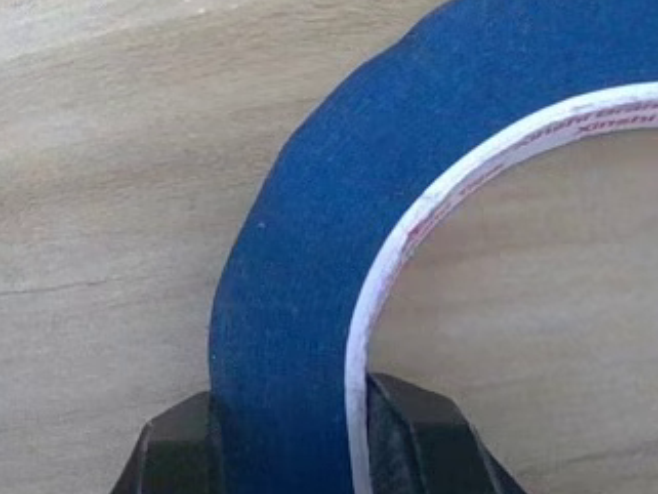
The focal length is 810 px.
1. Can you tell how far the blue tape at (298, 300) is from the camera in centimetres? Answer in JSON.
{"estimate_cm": 9.9}
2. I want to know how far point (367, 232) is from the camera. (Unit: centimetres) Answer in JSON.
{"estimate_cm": 10.0}
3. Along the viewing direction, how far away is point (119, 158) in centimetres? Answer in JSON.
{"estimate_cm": 11.9}
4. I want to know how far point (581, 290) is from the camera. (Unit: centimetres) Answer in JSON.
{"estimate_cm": 11.3}
